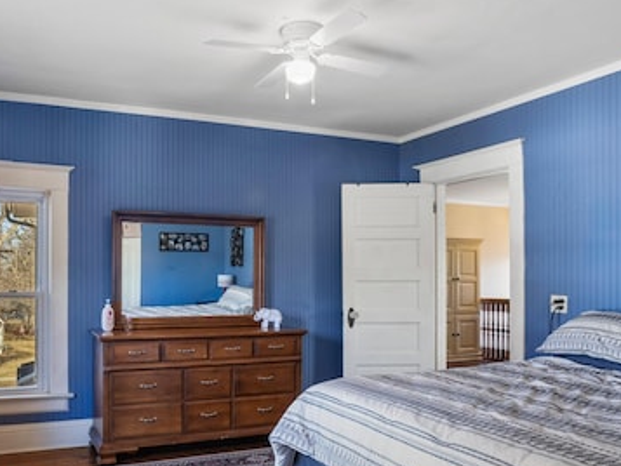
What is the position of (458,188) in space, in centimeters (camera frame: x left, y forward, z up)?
(-191, 775, 56)

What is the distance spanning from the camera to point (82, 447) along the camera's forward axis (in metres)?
3.62

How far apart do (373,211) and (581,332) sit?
6.45 ft

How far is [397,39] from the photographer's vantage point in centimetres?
310

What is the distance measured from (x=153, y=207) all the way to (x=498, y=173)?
8.50 feet

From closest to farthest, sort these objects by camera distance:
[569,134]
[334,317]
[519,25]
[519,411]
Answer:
1. [519,411]
2. [519,25]
3. [569,134]
4. [334,317]

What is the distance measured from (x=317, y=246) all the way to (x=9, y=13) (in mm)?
2918

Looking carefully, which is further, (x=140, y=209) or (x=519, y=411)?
(x=140, y=209)

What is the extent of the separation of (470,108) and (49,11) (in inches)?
120

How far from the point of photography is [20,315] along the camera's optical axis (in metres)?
3.57

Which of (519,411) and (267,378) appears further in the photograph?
(267,378)

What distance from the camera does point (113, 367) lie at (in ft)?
11.0

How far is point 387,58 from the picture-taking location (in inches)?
132

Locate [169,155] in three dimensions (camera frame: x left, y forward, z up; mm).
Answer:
(1096, 4154, 595)

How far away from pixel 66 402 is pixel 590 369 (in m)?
3.25

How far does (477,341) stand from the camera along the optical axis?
8.78 meters

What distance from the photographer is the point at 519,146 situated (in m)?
4.16

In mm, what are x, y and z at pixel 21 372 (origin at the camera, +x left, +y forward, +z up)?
(2041, 3546, -988)

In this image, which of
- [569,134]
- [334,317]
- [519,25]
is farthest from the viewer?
[334,317]

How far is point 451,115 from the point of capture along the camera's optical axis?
15.0ft

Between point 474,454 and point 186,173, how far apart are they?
3127 millimetres

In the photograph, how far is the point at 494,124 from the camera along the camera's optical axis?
4.38m

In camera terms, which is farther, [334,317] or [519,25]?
[334,317]
